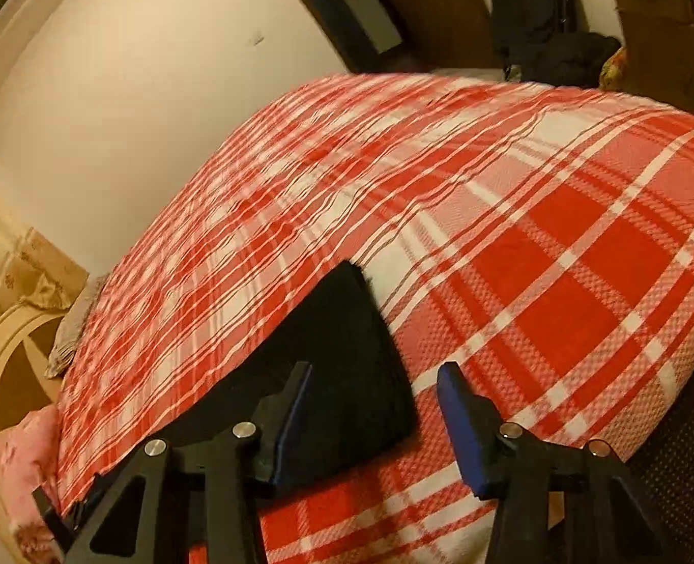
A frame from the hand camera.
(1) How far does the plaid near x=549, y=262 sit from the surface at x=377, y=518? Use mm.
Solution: 136
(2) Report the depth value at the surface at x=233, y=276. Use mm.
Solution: 423
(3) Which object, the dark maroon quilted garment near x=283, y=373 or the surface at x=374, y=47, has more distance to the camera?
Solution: not in frame
